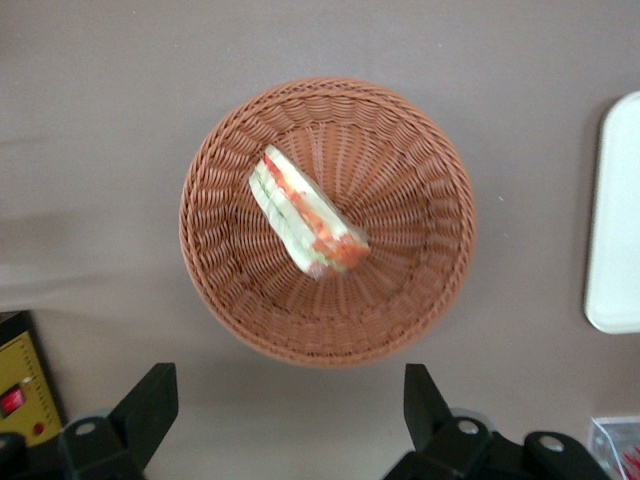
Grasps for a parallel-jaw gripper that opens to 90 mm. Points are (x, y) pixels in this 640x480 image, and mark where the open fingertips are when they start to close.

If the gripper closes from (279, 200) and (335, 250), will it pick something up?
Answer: No

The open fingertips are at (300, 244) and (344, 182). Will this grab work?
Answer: No

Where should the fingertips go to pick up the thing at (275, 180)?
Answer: [[287, 255], [329, 194]]

